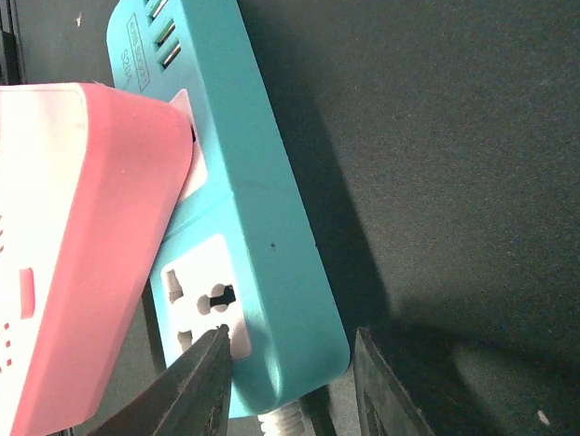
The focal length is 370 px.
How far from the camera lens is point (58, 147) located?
0.098m

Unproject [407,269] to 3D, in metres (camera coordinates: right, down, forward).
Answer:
(0.031, 0.014, 0.097)

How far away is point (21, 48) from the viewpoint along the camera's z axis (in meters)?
0.336

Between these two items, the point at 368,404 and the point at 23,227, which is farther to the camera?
the point at 23,227

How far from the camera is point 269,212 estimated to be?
103mm

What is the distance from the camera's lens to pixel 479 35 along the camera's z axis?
88 millimetres

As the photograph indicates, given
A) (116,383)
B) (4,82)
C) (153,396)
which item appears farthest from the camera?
(4,82)

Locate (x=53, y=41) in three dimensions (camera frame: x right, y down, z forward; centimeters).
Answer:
(-18.6, -13.8, 28.1)

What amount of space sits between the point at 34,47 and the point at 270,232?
33.8 centimetres

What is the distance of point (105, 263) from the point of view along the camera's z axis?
0.107 m

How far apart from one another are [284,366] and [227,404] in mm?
19

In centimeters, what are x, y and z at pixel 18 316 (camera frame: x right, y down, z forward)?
(-9.2, 3.3, 12.0)

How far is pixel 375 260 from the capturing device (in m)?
0.103

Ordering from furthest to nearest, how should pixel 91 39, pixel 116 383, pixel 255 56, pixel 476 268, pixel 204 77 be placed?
1. pixel 91 39
2. pixel 116 383
3. pixel 255 56
4. pixel 204 77
5. pixel 476 268

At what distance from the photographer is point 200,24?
11.8 centimetres

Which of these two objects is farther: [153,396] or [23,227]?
[23,227]

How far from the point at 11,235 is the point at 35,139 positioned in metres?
0.041

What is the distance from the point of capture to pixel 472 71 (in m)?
0.089

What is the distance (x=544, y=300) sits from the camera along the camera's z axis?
0.078m

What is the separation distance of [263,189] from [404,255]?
0.141 ft

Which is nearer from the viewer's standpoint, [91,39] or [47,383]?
[47,383]

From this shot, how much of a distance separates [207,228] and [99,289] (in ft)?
0.135

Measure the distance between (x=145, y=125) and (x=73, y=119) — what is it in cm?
1.7
